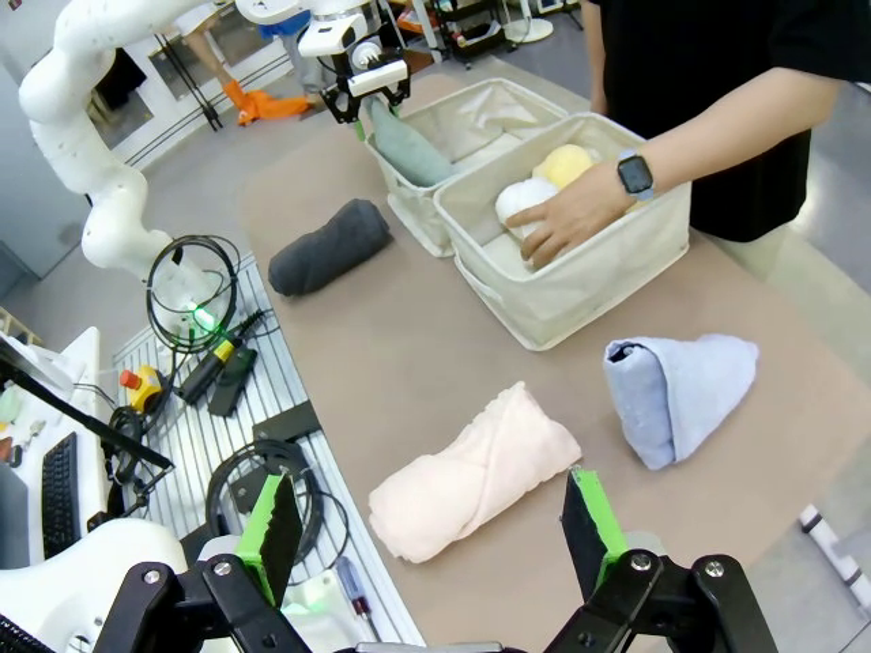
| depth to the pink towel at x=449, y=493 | 46.5 centimetres |
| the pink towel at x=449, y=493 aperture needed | 8.4 centimetres |
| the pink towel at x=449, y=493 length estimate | 20.7 centimetres |
